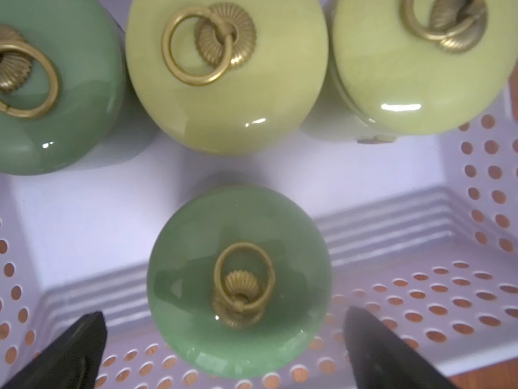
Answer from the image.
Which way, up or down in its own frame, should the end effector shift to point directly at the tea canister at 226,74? Up
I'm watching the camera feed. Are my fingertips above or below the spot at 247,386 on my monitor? Above
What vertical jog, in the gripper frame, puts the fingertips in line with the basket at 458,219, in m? 0.027 m down
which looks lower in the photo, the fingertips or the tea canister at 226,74 The fingertips
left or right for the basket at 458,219 Right
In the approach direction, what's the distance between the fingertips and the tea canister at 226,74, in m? 0.041 m
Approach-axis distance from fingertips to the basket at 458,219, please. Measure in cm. 9.3 cm
